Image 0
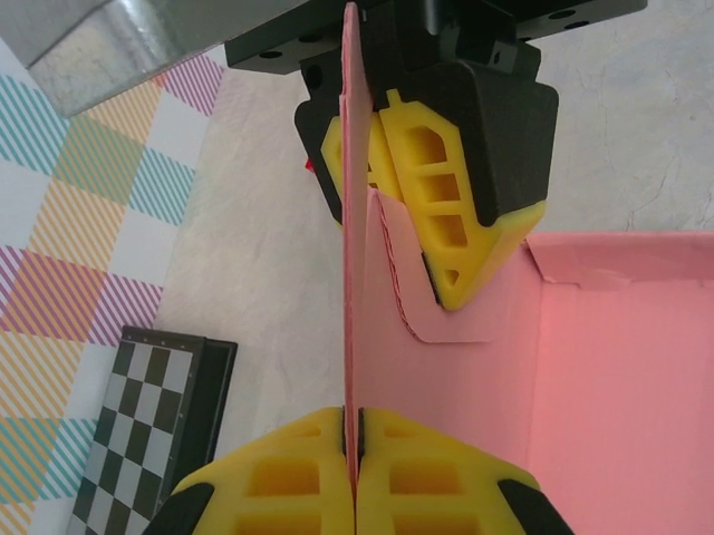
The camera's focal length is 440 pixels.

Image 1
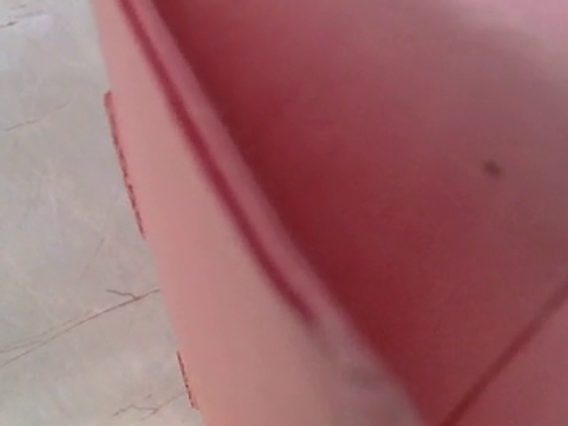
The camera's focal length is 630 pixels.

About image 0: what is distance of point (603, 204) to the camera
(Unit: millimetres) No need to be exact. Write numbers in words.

Two hundred eighty-six millimetres

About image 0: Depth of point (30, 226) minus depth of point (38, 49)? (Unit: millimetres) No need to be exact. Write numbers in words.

Four hundred fourteen millimetres

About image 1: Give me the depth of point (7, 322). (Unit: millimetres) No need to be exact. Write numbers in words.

One hundred forty-nine millimetres

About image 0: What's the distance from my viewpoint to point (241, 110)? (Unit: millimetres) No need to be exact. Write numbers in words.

Six hundred five millimetres

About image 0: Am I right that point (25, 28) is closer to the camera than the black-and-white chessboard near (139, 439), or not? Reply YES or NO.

YES

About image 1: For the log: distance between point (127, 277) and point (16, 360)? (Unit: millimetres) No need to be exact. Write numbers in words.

Thirty-three millimetres

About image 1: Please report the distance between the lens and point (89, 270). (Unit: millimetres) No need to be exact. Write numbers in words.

One hundred fifty-nine millimetres

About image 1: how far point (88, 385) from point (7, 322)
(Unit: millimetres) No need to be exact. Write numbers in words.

Twenty-five millimetres

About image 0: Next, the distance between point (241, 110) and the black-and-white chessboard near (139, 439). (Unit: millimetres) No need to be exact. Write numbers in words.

Four hundred thirty-two millimetres

